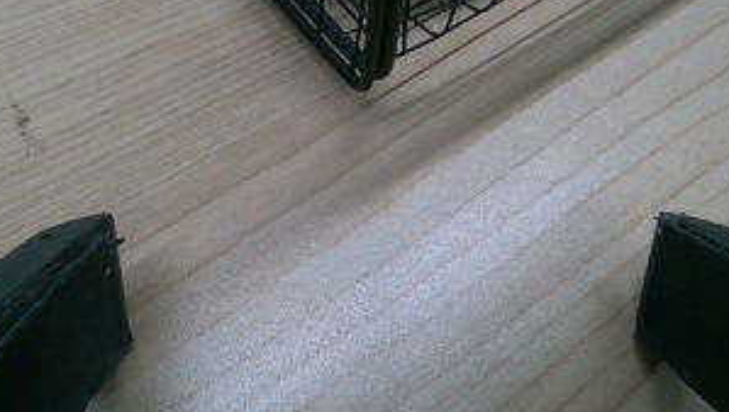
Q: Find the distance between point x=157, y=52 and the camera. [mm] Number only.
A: 122
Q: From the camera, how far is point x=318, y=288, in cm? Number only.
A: 10.0
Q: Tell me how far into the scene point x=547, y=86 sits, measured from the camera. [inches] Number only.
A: 4.9
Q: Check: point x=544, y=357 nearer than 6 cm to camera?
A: no
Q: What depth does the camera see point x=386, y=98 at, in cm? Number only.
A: 12.0
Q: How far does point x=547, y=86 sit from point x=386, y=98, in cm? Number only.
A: 3.7
